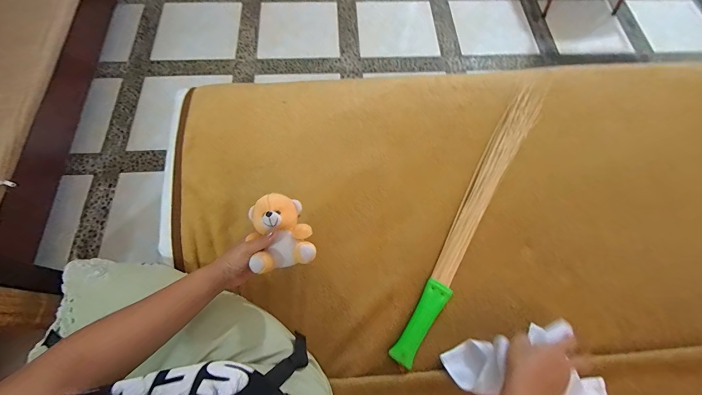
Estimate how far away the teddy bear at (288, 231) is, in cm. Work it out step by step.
Opposite edges: (270, 193), (270, 271)
True size ≈ 12.7 cm
Apparent size = 271 - 193 = 78 px
Focal length ≈ 320 px
Distance from the camera = focal length × true size / apparent size = 320 × 12.7 / 78 = 52.1 cm
